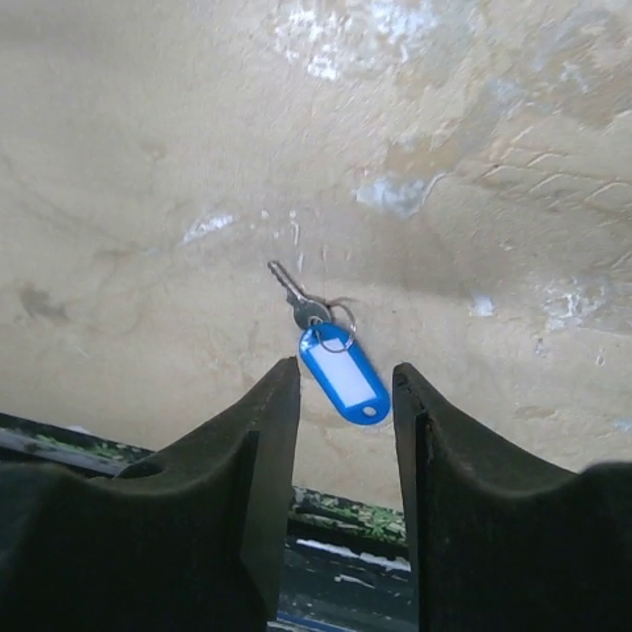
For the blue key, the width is 0.02 m.
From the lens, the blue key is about 0.20 m away.
